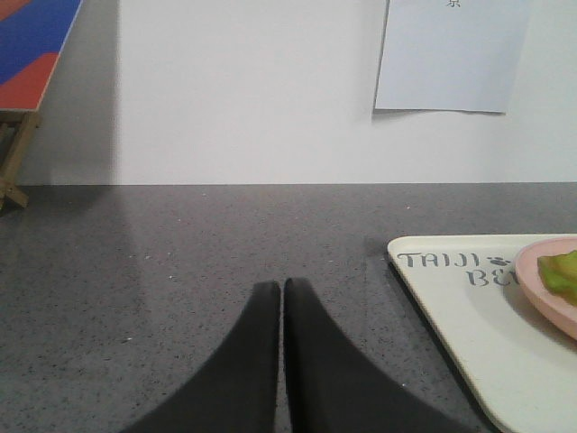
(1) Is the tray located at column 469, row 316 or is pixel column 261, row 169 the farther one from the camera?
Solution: Pixel column 261, row 169, I'd say.
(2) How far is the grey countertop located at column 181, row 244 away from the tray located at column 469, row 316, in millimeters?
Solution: Estimated: 294 mm.
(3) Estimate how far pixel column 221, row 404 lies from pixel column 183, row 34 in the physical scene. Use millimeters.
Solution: About 645 mm.
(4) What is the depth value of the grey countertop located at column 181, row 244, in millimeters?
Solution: Roughly 489 mm.
